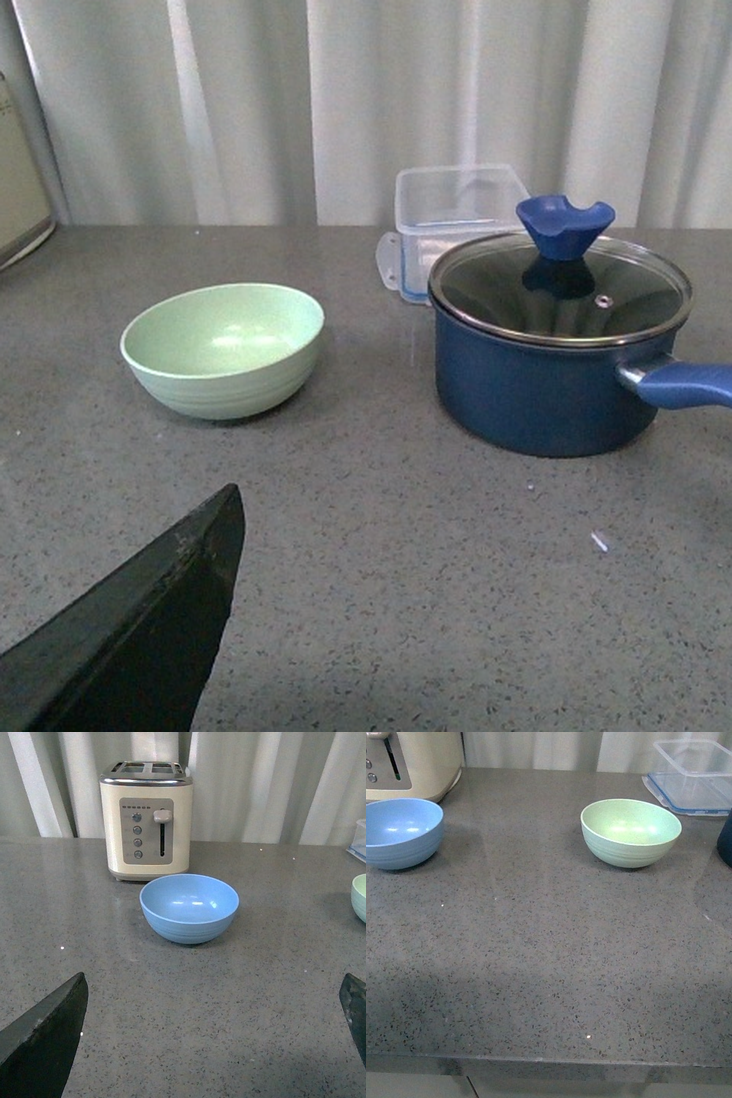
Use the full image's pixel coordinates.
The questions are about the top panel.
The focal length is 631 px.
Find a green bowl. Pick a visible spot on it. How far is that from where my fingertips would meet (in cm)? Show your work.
Where the fingertips would meet: pixel (488, 501), depth ≈ 10.0 cm
Green bowl: pixel (226, 349), depth ≈ 48.8 cm
Ahead = object depth - fingertip depth = 48.8 - 10.0 = 38.8 cm
Right of the fingertips ≈ -17.4 cm
Down from the fingertips ≈ -3.2 cm
Straight-line distance = √(ahead² + right² + down²) = √(38.8² + (-17.4)² + (-3.2)²) = 42.6 cm
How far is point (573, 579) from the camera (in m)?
0.318
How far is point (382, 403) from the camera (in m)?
0.448
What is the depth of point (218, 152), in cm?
72.6
